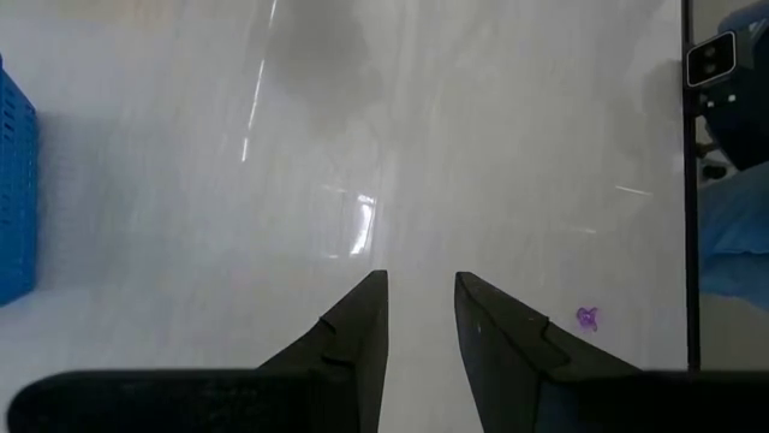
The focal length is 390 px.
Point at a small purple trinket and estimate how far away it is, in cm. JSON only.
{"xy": [585, 314], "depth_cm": 35.0}
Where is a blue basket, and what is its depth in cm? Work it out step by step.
Position in the image: (12, 224)
Edge pixels: (19, 90), (19, 296)
Span in pixels = 296 - 90 = 206 px
Physical span ~ 12.5 cm
Depth = focal length * physical span / span in pixels = 390 * 12.5 / 206 = 23.7 cm
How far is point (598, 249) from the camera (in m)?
0.36
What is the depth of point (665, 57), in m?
0.41
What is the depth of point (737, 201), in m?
0.37
